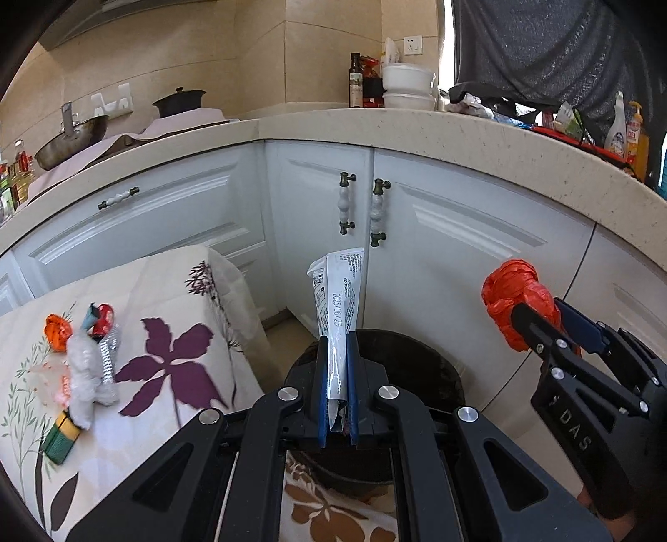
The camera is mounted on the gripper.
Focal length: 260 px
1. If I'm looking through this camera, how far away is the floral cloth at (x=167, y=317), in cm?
22.0 centimetres
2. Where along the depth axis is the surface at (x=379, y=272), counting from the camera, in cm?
48.5 centimetres
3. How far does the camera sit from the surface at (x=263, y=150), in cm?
63.0 centimetres
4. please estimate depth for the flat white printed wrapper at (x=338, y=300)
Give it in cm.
13.1 centimetres
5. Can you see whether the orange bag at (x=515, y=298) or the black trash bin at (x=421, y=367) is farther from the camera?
the black trash bin
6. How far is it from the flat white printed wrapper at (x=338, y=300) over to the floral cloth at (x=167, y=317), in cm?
19.8 centimetres
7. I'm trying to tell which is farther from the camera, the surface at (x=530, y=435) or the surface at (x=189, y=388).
the surface at (x=530, y=435)
